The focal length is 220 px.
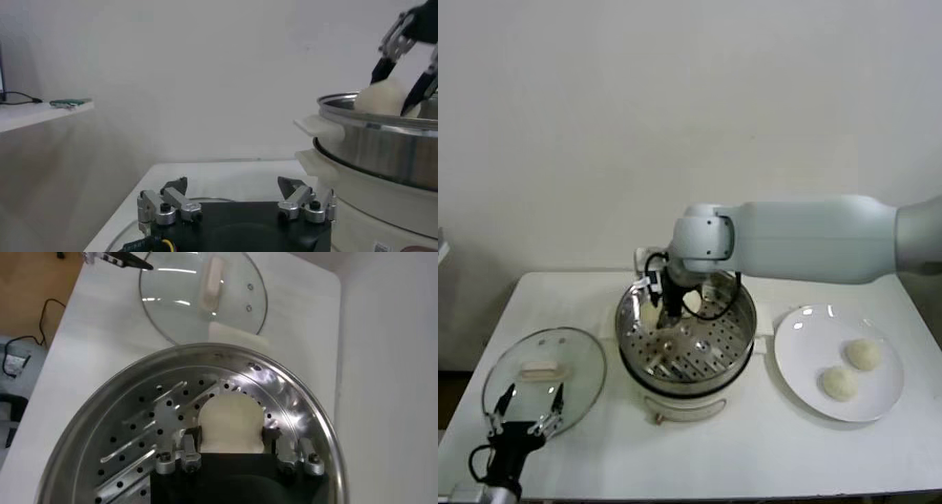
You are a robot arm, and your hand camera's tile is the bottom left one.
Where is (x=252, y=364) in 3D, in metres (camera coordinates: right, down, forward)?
(0.040, -0.018, 0.284)

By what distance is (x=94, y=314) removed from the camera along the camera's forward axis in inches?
16.44

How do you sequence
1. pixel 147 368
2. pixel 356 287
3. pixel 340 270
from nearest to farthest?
1. pixel 147 368
2. pixel 356 287
3. pixel 340 270

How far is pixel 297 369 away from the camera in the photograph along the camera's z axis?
51.5cm

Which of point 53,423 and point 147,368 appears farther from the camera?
point 53,423

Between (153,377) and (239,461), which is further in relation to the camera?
(153,377)

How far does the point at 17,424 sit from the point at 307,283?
996 millimetres

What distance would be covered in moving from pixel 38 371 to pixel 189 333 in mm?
694

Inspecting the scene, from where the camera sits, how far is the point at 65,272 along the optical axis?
42.94 inches

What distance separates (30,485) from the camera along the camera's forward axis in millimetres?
342

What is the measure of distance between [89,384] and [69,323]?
12.0cm

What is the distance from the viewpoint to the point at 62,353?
0.391 m

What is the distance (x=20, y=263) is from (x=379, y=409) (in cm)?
150.8

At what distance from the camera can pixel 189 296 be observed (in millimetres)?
476

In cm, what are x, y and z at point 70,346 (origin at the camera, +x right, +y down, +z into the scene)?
(-26.9, -5.8, 39.6)

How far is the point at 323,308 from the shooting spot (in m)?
0.573

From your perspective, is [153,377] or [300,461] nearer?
[300,461]

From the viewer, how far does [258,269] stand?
1.769 feet

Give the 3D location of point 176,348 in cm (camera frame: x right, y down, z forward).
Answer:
(-5.3, -3.7, 26.7)

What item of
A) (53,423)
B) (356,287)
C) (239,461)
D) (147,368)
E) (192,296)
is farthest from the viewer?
(356,287)

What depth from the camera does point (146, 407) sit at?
271 millimetres

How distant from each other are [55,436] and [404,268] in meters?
0.729

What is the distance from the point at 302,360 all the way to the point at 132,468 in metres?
0.422
